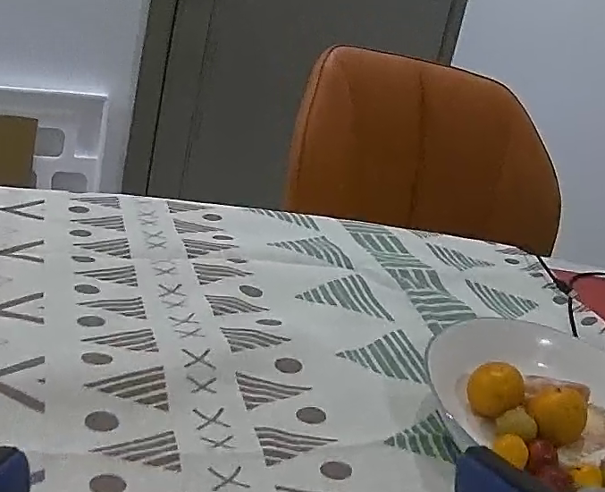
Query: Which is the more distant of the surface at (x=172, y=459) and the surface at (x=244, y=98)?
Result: The surface at (x=244, y=98) is the farther one.
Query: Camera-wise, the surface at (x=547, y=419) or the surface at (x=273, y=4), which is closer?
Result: That would be the surface at (x=547, y=419).
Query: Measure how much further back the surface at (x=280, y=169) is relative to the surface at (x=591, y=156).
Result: Just about 1.9 feet.
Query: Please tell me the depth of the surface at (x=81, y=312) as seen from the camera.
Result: Around 1.4 feet.
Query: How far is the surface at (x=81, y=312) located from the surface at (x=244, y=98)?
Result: 4.9 feet
